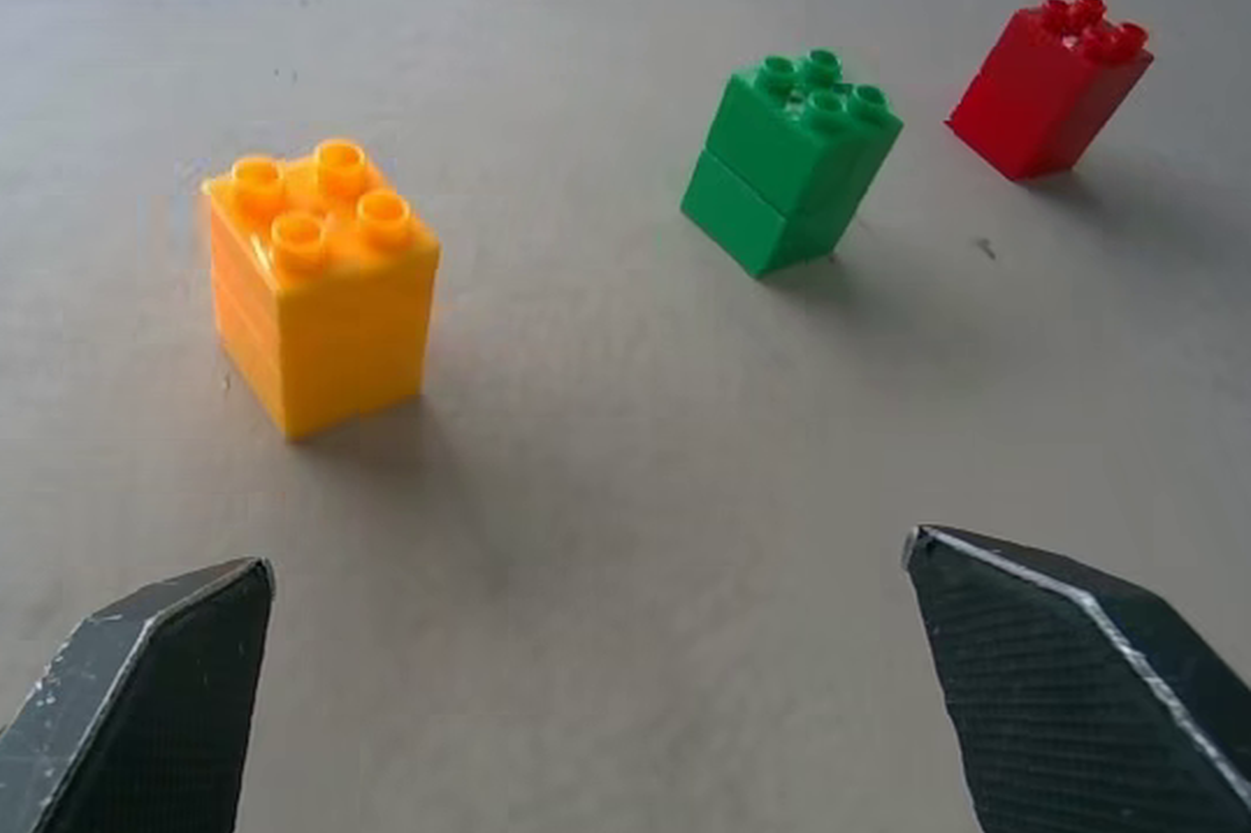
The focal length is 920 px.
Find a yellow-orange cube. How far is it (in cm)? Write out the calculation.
Position in the image: (326, 288)
Opposite edges: (301, 159), (355, 414)
Size in pixels = sqrt((355 - 301)**2 + (414 - 159)**2) = 261 px
Actual size ~ 4.4 cm
Depth = focal length * actual size / size in pixels = 920 * 4.4 / 261 = 15.5 cm
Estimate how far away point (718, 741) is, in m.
0.14
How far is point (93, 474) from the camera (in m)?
0.15
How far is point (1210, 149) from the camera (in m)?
0.29
